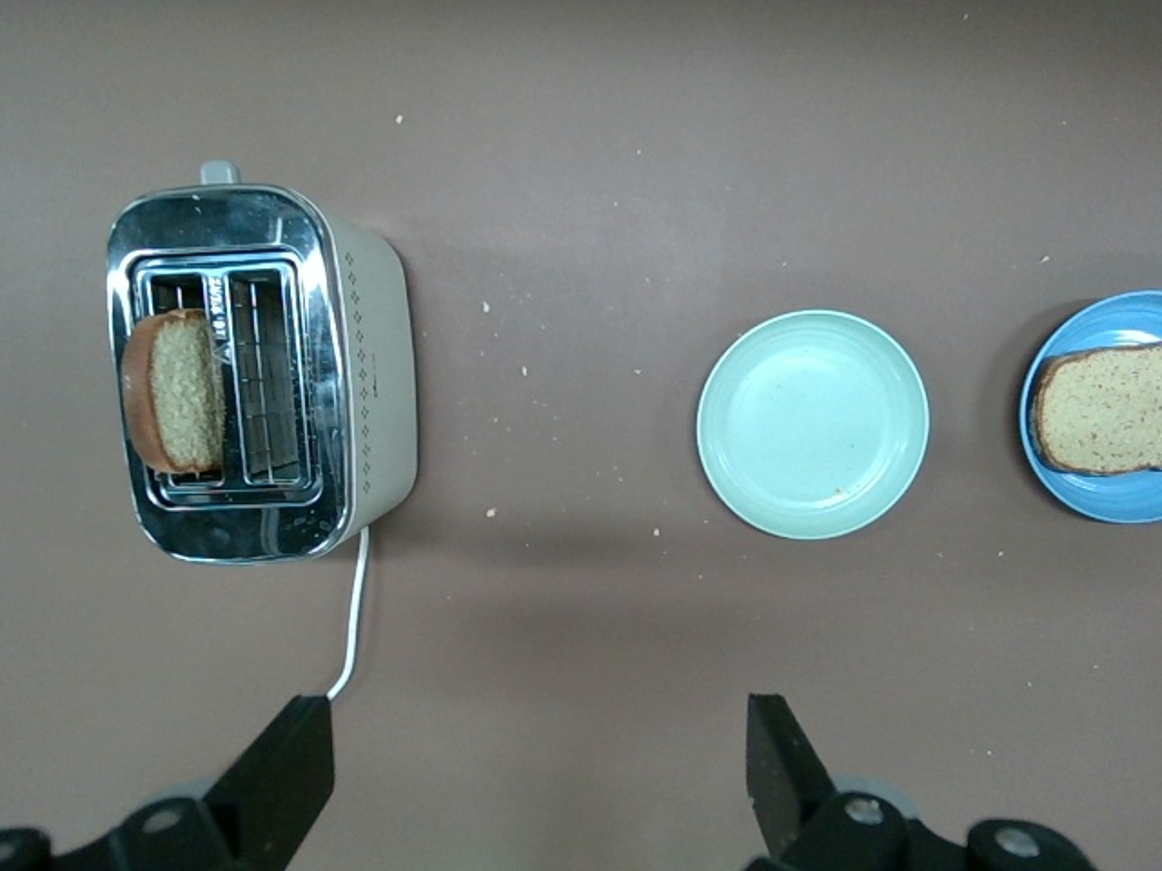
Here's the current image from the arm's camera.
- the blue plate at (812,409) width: 0.198 m
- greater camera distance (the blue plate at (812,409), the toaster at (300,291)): the blue plate
